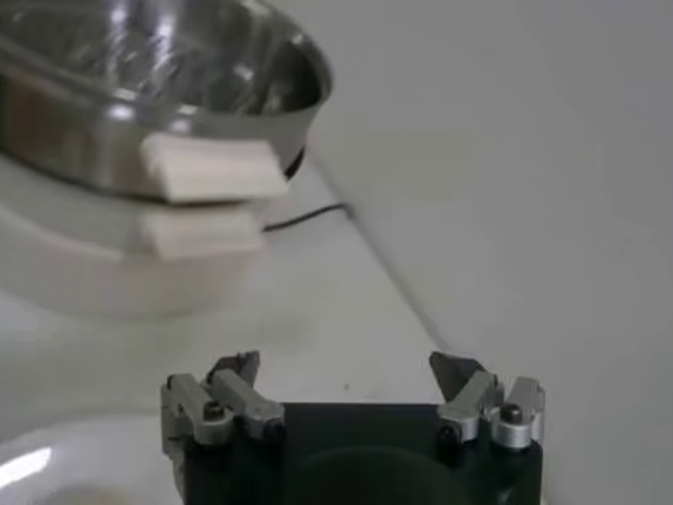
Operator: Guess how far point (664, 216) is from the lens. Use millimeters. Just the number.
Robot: 359
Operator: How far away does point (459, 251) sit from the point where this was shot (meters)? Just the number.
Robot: 0.54
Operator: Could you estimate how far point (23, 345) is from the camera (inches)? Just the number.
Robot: 13
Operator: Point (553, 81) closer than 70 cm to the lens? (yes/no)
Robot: yes
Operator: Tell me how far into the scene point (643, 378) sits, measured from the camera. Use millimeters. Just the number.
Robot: 386
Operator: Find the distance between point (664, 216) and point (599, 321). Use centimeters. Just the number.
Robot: 11
